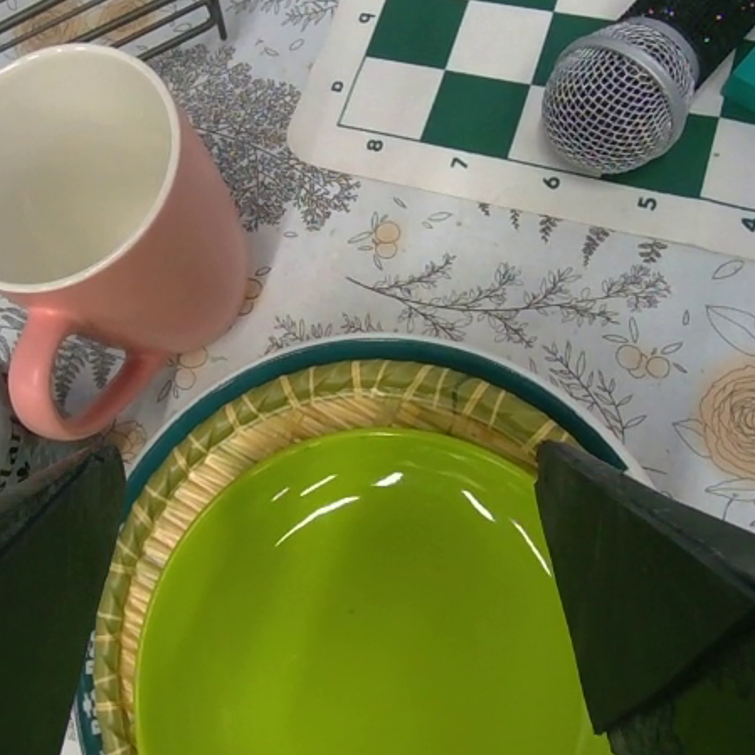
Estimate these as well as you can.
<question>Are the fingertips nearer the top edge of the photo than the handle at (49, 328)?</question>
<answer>No</answer>
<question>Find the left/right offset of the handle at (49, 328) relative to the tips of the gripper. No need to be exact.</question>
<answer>Left 3 inches</answer>
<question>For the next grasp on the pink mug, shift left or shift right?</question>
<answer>Left</answer>
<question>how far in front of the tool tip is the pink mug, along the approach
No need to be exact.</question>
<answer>5 inches</answer>
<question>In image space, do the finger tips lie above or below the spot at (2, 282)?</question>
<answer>Below</answer>
